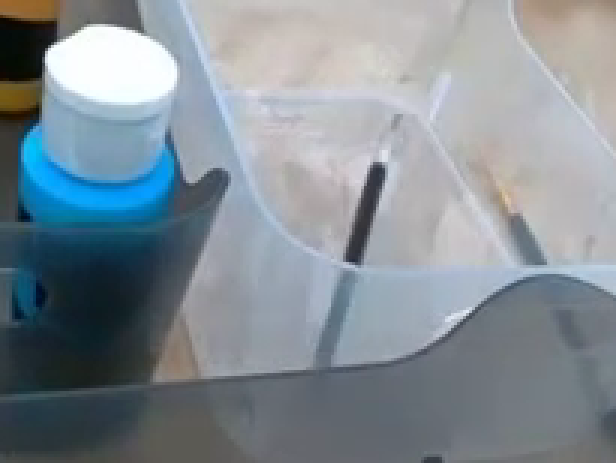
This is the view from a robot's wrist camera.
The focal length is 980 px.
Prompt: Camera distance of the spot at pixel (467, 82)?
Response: Around 41 centimetres.

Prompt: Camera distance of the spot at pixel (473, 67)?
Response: Around 41 centimetres.

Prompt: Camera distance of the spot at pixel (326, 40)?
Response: Around 43 centimetres.

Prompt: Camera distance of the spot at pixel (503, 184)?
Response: Around 39 centimetres.

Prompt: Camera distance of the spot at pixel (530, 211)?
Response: Around 37 centimetres.

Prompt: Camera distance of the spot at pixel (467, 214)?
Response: Around 39 centimetres.

